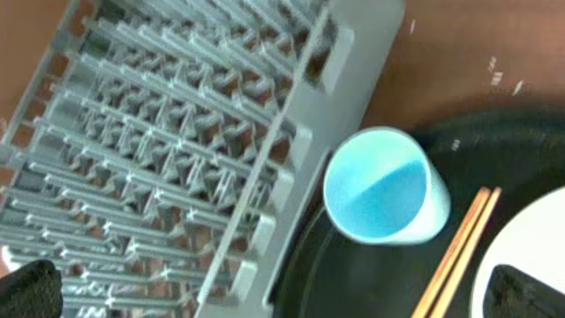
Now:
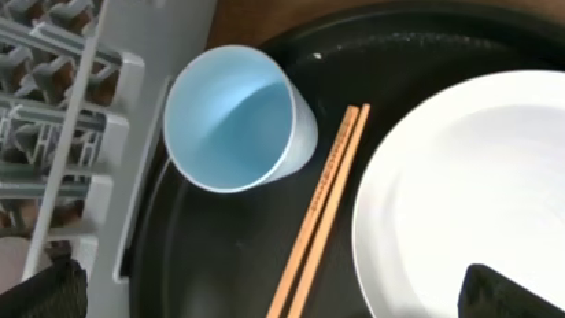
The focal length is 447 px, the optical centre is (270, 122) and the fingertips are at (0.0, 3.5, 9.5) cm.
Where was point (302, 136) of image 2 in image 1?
[435, 208]
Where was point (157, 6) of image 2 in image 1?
[327, 93]
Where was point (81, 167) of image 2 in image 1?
[255, 208]
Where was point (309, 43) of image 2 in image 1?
[450, 132]
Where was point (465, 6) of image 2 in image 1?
out of view
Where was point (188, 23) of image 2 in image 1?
[348, 107]
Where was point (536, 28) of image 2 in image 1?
out of view
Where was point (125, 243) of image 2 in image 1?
[276, 275]
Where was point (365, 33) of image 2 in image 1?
[502, 128]
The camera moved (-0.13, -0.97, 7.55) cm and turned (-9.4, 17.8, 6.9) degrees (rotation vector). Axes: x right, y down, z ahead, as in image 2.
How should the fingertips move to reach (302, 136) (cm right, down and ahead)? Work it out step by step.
Match in image 1: (435, 208)
Lens distortion: small
Without the rotation = (435, 208) rotated by (9.4, -17.8, -6.9) degrees = (292, 119)
Parallax in y = 119 - 136 = -17 px
Pixels from centre = 119 - 122 = -3 px
Depth = (focal length * move down - pixels from centre * move ahead) / parallax = (447 * (-0.97) - (-3) * 7.55) / (-17) = (-433.59 - (-22.65)) / (-17) = -410.94 / (-17) = 24.2 cm
Right of the camera = (x - centre x) * depth / focal length = (302 - 270) * 24.2 / 447 = 1.7 cm
Down from the camera = (y - centre y) * depth / focal length = (136 - 122) * 24.2 / 447 = 0.8 cm
From the fingertips = (right, down, depth) - fingertips = (1.7, 0.8, 24.2) - (0.0, 3.5, 9.5) = (1.7, -2.7, 14.7) cm
If I closed now, would that point be between the fingertips? no
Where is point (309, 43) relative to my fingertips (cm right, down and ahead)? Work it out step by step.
Match in image 1: (450, 132)
Lens distortion: small, but there's too little parallax to triangulate reliably
Estimated depth ~ 30.2 cm
Right of the camera = (x - centre x) * depth / focal length = (309 - 270) * 30.2 / 447 = 2.6 cm
Down from the camera = (y - centre y) * depth / focal length = (43 - 122) * 30.2 / 447 = -5.3 cm
From the fingertips = (right, down, depth) - fingertips = (2.6, -5.3, 30.2) - (0.0, 3.5, 9.5) = (2.6, -8.8, 20.7) cm
If I closed now, would that point be between the fingertips? no
